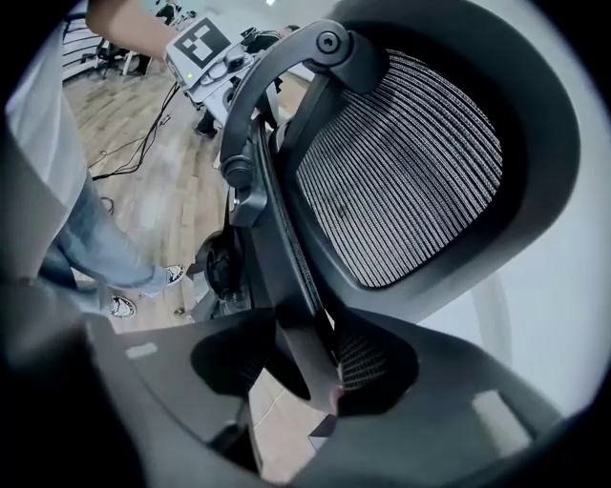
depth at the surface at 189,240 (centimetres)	90
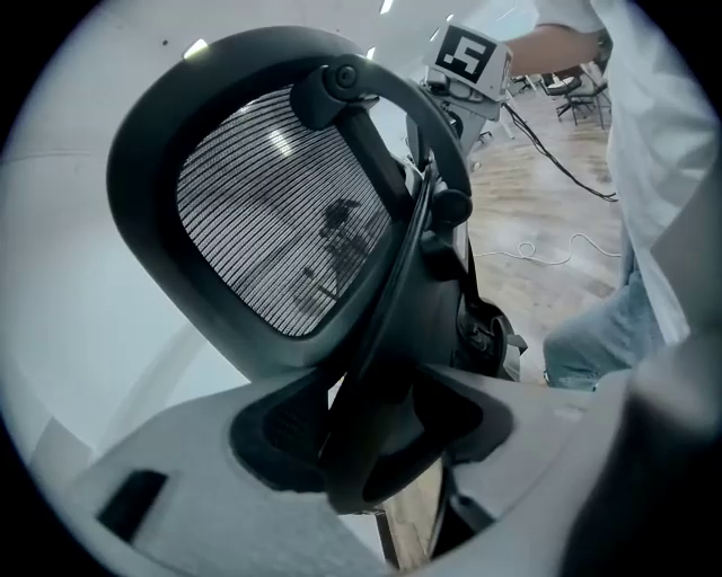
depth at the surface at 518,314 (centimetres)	85
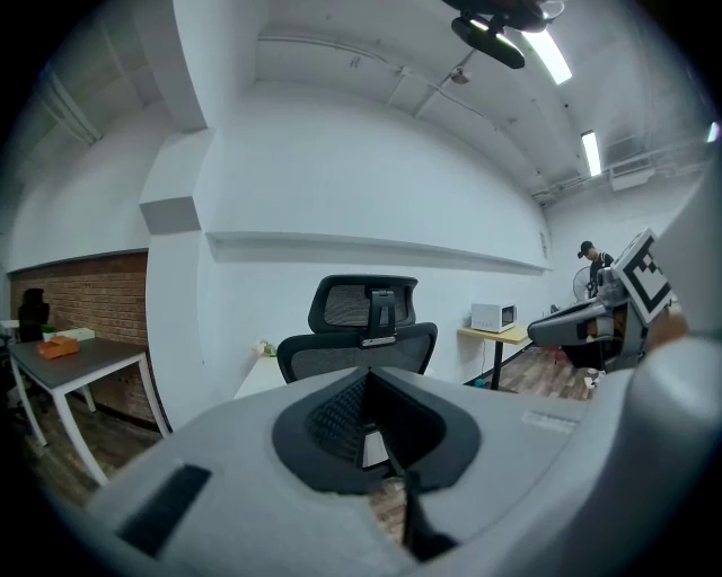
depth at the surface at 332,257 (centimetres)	113
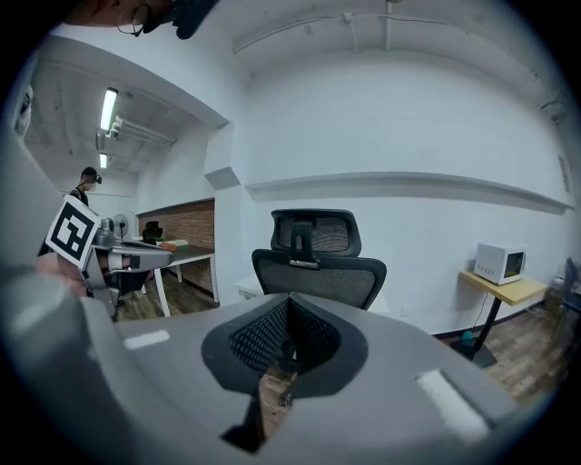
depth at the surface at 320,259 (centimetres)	41
